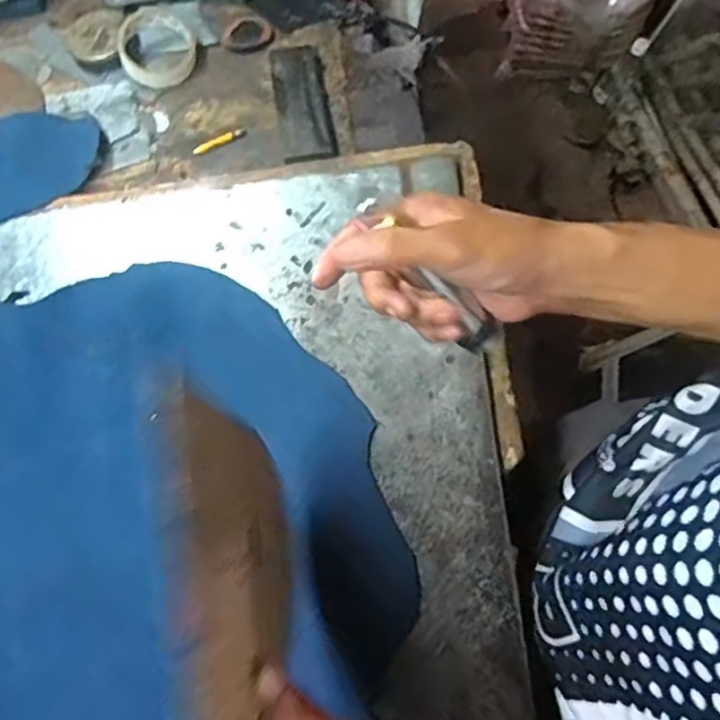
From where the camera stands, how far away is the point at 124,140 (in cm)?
68.8

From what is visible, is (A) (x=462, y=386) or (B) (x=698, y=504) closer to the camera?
(B) (x=698, y=504)

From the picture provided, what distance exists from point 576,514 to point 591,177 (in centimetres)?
144.1

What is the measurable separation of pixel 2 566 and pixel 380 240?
41.6cm

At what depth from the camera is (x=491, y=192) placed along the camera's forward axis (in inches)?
67.98

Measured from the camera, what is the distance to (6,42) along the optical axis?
0.747 metres

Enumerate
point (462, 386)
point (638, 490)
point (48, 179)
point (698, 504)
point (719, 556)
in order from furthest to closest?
point (48, 179), point (462, 386), point (638, 490), point (698, 504), point (719, 556)

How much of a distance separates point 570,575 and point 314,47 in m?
0.604

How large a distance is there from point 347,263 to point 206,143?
408 millimetres

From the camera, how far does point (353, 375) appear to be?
1.871ft

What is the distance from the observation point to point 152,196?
0.623m

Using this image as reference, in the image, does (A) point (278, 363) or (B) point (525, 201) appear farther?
(B) point (525, 201)

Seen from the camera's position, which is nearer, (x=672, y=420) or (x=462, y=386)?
(x=672, y=420)

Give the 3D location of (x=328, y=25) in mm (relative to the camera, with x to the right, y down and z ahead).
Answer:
(-39, -391, 743)

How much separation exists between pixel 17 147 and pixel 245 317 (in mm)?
353

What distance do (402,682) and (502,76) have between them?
5.497ft

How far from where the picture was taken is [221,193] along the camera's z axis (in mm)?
625

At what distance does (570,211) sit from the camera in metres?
1.631

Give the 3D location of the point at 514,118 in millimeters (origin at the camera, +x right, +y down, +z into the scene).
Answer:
(388, -619, 1685)

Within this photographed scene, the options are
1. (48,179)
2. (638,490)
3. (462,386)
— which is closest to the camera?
(638,490)

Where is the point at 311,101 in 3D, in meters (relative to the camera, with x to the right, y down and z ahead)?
(-0.054, -0.281, 0.689)

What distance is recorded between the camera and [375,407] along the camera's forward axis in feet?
1.832

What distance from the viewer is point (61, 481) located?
532 mm
